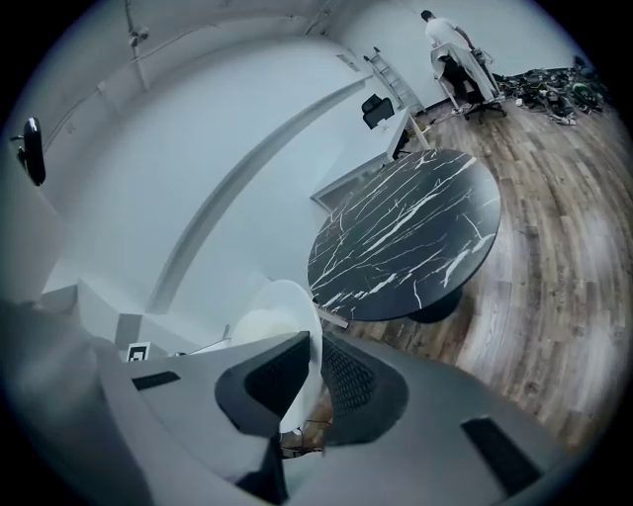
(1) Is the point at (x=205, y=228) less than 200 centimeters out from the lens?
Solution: yes
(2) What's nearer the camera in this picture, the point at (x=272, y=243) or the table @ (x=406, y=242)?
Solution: the table @ (x=406, y=242)
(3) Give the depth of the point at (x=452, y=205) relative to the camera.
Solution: 30 centimeters
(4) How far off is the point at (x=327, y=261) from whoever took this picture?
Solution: 62 centimeters
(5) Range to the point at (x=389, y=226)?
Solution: 45 centimeters
